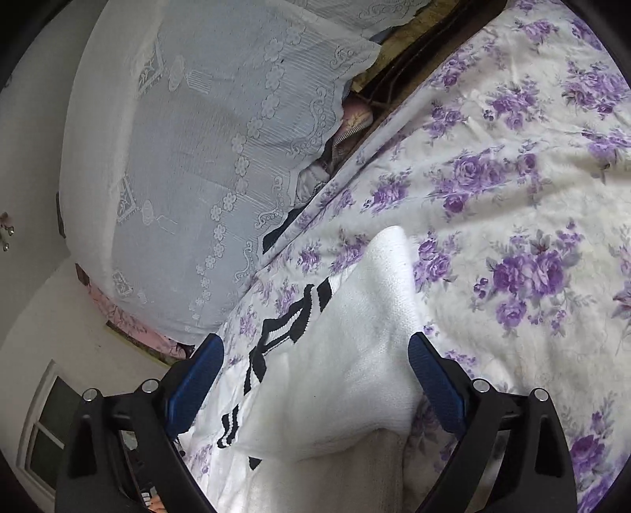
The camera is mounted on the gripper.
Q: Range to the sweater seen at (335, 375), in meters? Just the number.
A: 0.157
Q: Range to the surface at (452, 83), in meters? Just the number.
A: 0.151
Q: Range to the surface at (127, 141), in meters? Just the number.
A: 0.491
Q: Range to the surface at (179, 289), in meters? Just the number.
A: 0.819
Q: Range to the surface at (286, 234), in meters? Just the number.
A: 0.446
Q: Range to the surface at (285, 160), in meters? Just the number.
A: 0.493
